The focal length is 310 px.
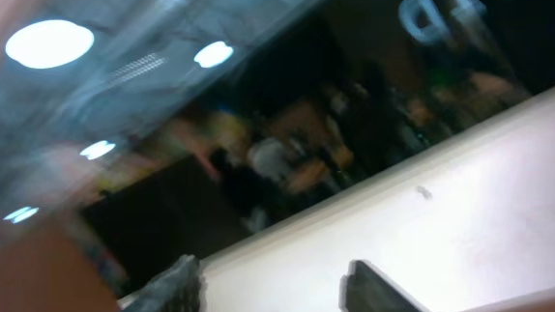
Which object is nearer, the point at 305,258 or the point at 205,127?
the point at 305,258

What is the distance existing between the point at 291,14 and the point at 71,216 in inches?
87.39

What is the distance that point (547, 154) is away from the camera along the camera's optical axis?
0.61 metres

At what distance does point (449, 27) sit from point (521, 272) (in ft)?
1.82

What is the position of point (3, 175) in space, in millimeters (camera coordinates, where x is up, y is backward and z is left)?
(-160, -2544, 2259)

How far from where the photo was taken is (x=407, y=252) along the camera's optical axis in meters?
0.75

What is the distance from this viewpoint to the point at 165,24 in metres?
2.35

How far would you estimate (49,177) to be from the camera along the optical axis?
2.76 metres

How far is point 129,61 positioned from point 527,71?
248.2cm

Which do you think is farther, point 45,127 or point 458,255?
point 45,127

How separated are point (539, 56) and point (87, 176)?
3380 mm

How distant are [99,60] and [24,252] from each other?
5.453 ft

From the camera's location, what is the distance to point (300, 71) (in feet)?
8.93

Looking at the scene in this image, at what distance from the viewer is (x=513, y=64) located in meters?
0.62

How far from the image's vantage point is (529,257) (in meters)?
0.67

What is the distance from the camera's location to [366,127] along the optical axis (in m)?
2.07

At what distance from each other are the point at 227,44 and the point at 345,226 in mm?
2362

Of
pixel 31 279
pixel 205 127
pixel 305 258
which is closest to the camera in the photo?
pixel 305 258

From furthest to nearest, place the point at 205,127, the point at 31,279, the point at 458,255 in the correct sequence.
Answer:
the point at 205,127
the point at 31,279
the point at 458,255

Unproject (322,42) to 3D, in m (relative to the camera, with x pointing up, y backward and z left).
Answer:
(0.938, -2.608, -0.372)

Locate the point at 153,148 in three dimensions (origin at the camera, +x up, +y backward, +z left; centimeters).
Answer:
(8.2, -333.5, 132.6)

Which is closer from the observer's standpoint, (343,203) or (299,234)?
(343,203)

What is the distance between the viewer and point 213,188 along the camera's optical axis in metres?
1.64
